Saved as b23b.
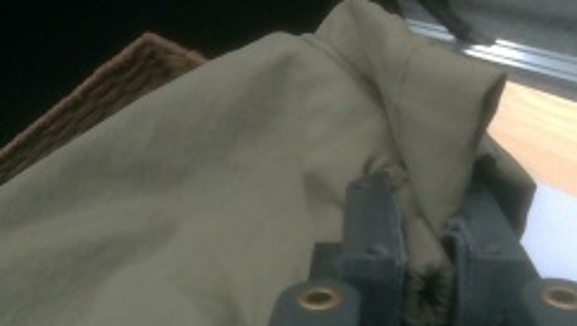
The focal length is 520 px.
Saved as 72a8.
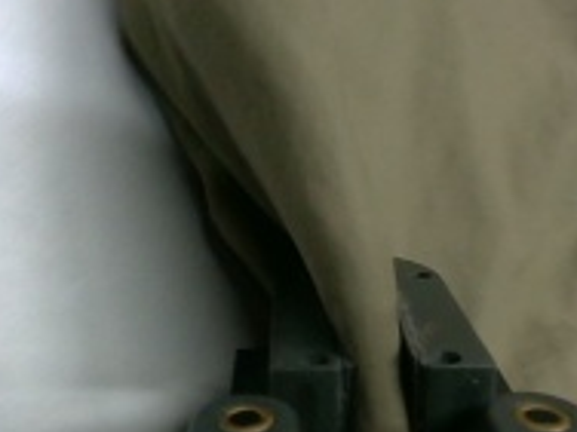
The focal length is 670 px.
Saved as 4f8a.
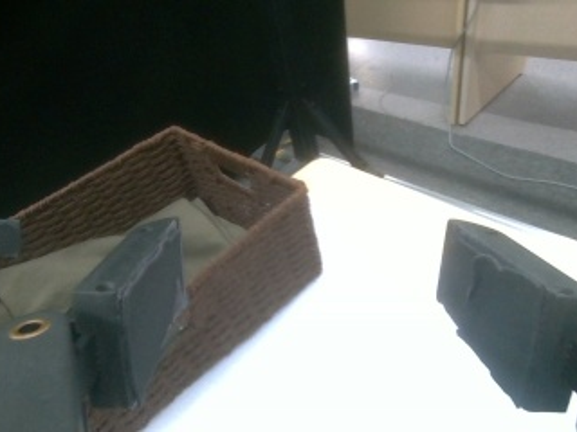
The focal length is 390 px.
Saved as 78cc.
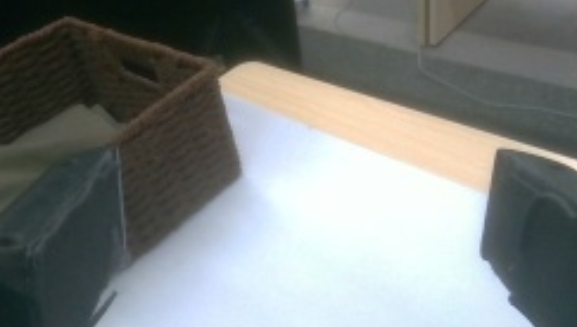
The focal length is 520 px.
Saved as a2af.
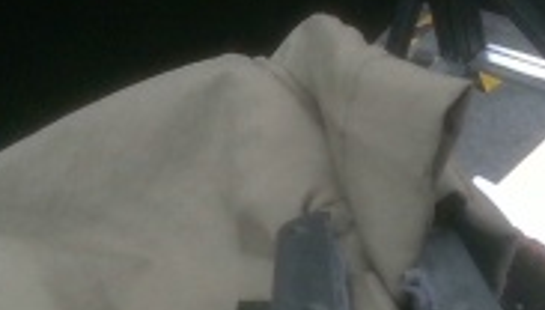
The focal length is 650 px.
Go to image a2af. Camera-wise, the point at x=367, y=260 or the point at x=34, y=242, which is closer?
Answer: point at x=367, y=260
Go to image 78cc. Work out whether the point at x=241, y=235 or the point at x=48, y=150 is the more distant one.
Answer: point at x=48, y=150
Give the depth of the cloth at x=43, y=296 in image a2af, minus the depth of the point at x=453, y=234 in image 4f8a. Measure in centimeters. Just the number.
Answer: 7.2
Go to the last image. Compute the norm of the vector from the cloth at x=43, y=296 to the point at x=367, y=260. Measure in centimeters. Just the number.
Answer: 10.3
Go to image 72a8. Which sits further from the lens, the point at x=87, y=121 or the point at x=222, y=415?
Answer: point at x=87, y=121
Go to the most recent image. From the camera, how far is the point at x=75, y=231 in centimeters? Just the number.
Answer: 17.6
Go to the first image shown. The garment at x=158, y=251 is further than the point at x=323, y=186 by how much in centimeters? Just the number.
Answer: 6.8
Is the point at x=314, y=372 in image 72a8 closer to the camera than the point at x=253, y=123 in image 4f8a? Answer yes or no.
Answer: yes
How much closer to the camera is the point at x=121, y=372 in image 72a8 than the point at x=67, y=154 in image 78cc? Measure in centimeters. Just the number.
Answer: 41.9
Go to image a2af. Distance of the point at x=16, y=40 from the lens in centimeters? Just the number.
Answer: 98.5
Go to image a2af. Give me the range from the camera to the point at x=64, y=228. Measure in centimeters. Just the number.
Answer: 17.8
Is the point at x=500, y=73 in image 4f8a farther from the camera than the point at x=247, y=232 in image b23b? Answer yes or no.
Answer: yes
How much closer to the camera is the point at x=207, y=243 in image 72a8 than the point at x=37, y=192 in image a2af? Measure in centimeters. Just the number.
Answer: 8.8
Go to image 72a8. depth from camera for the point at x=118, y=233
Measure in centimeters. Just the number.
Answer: 10.4
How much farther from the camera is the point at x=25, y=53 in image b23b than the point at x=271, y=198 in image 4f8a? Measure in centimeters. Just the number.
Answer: 70.2
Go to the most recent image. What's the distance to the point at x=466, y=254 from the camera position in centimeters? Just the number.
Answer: 8.8
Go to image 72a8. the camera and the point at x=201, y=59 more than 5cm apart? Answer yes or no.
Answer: yes
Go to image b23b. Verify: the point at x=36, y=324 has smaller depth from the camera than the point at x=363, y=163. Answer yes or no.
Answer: no
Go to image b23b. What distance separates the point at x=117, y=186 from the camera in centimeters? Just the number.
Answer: 20.6
